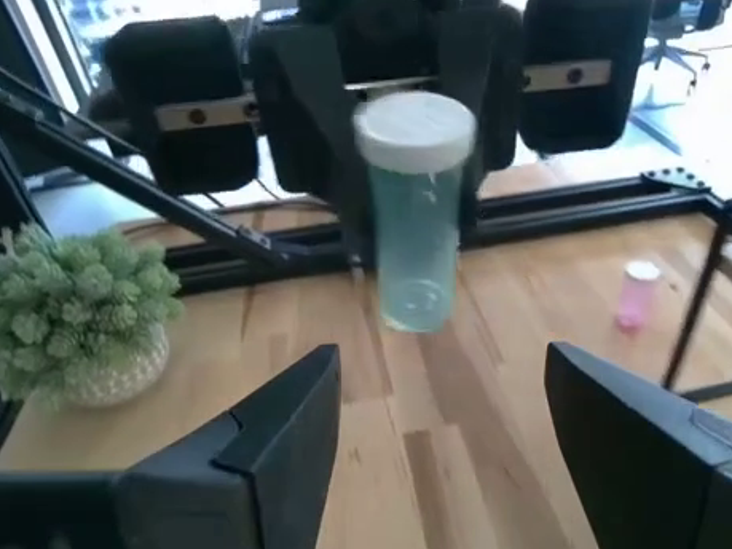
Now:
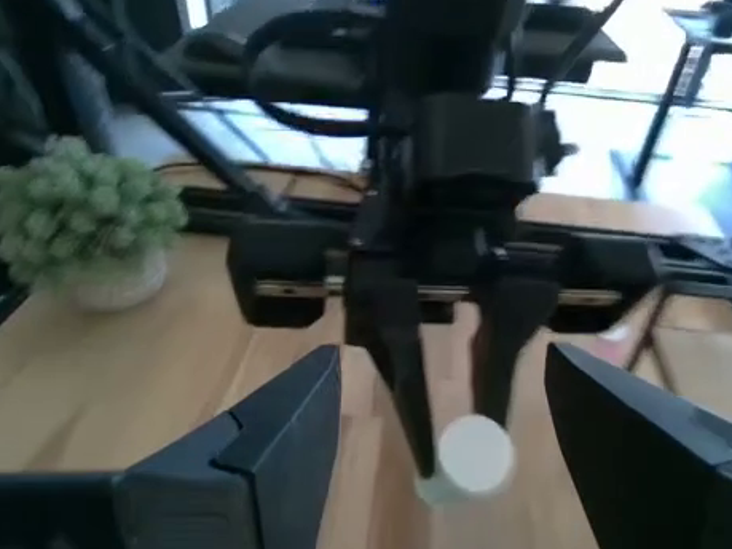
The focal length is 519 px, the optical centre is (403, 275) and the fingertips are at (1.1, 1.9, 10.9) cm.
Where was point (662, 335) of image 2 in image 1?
[731, 253]
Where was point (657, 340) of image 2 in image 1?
[727, 258]
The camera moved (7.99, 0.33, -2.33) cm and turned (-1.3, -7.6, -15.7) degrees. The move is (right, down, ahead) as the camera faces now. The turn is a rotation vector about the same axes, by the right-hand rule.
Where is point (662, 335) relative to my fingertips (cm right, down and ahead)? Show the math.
Match in image 1: (731, 253)
Lens distortion: small
With the camera's turn undone = (731, 253) rotated by (1.3, 7.6, 15.7) degrees = (830, 347)
Parallax in x = 830 − 662 = 168 px
Pixels from centre = 830 − 403 = 427 px
Depth = (focal length × move right − pixels from centre × move ahead) / parallax = (519 × 7.99 − 427 × (-2.33)) / 168 = (4146.81 − (-994.91)) / 168 = 5141.72 / 168 = 30.6 cm
Right of the camera = (x − centre x) × depth / focal length = (662 − 403) × 30.6 / 519 = 15.3 cm
Down from the camera = (y − centre y) × depth / focal length = (335 − 275) × 30.6 / 519 = 3.5 cm
Offset = (right, down, depth) − fingertips = (15.3, 3.5, 30.6) − (1.1, 1.9, 10.9) = (14.2, 1.6, 19.7) cm
Between the fingers? no
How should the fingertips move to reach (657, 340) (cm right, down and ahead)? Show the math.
Match in image 1: (727, 258)
Lens distortion: small
With the camera's turn undone = (727, 258) rotated by (1.3, 7.6, 15.7) degrees = (824, 351)
Parallax in x = 824 − 657 = 167 px
Pixels from centre = 824 − 403 = 421 px
Depth = (focal length × move right − pixels from centre × move ahead) / parallax = (519 × 7.99 − 421 × (-2.33)) / 167 = (4146.81 − (-980.93)) / 167 = 5127.74 / 167 = 30.7 cm
Right of the camera ≈ 15.2 cm
Down from the camera ≈ 3.9 cm
Offset = (right, down, depth) − fingertips = (15.2, 3.9, 30.7) − (1.1, 1.9, 10.9) = (14.1, 2.0, 19.8) cm
Between the fingers? no
